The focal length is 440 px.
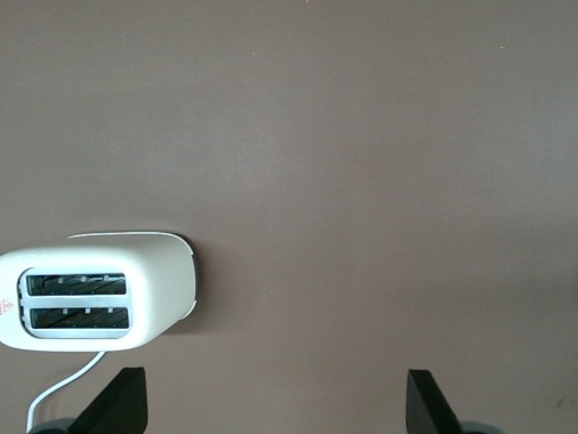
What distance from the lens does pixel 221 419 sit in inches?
27.03

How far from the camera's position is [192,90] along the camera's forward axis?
0.659m

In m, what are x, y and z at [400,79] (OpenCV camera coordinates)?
(0.156, -0.192, 0.618)

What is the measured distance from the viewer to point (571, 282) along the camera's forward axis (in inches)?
23.73

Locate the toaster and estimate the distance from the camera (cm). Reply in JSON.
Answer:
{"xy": [89, 298], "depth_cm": 55.9}

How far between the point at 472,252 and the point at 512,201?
0.090m

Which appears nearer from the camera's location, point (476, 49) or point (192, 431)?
point (476, 49)

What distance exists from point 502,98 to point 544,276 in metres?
0.256

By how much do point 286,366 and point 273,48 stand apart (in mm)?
468

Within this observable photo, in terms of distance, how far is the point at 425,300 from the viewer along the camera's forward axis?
63.2cm

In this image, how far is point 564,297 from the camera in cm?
60.5

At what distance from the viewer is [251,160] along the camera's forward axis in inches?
25.73

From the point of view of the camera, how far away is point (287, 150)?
2.117ft

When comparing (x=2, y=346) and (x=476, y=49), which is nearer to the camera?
(x=476, y=49)

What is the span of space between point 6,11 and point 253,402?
705mm

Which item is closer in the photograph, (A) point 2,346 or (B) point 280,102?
(B) point 280,102

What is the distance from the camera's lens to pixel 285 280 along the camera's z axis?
65.8 cm

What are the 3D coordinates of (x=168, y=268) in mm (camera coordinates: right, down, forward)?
(-155, 67, 576)
